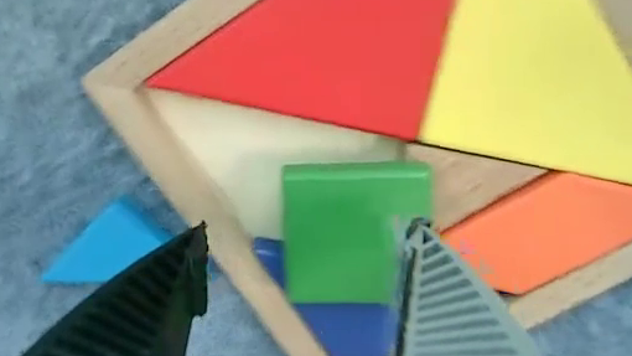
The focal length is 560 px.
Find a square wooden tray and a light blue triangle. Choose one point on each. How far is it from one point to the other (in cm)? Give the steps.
Square wooden tray: at (112, 86), depth ≈ 14.2 cm
Light blue triangle: at (112, 246), depth ≈ 15.3 cm
Gap across the image ≈ 4.2 cm
Depth gap = 15.3 - 14.2 = 1.1 cm
Distance = sqrt(gap across the image^2 + depth gap^2) = sqrt(4.2^2 + 1.1^2) = 4.3 cm
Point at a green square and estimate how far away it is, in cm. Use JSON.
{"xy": [353, 231], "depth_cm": 13.9}
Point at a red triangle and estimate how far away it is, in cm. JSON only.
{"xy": [341, 44], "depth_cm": 13.3}
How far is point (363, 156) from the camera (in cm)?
14.6
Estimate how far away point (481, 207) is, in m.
0.141
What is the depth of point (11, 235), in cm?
16.5
